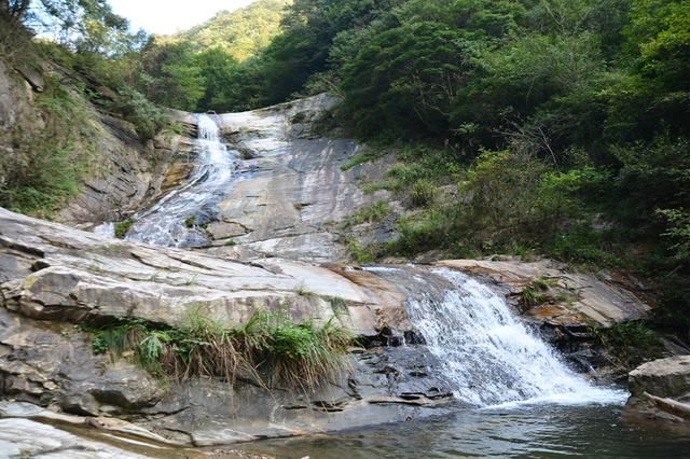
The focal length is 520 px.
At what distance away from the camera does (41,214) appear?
487 inches

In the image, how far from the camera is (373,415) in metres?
6.16

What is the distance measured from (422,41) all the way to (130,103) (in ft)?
37.5

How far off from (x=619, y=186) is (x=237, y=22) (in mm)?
65212

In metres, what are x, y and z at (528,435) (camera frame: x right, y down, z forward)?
(1.94, 2.18, 5.49)

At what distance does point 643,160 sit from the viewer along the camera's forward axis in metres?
11.2

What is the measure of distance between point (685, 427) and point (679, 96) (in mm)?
8037

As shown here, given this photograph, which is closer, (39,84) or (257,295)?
(257,295)

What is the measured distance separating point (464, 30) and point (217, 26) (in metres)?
57.1

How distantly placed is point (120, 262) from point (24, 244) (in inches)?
43.0

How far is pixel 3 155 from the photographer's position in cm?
1179

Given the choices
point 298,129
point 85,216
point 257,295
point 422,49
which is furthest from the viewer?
point 298,129

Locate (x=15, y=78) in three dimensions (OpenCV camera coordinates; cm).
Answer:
(-938, -431, 1480)

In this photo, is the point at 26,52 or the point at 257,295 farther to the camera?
the point at 26,52

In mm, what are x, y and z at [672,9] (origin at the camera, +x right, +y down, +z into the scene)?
(8113, -5466, 12883)

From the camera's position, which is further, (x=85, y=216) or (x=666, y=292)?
(x=85, y=216)

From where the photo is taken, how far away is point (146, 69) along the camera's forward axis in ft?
80.0

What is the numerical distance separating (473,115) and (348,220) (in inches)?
250

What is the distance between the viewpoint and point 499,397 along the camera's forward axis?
288 inches

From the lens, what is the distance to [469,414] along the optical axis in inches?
257

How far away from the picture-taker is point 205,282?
273 inches

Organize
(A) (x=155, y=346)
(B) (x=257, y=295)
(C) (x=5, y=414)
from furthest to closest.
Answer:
(B) (x=257, y=295)
(A) (x=155, y=346)
(C) (x=5, y=414)

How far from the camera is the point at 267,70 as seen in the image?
32125mm
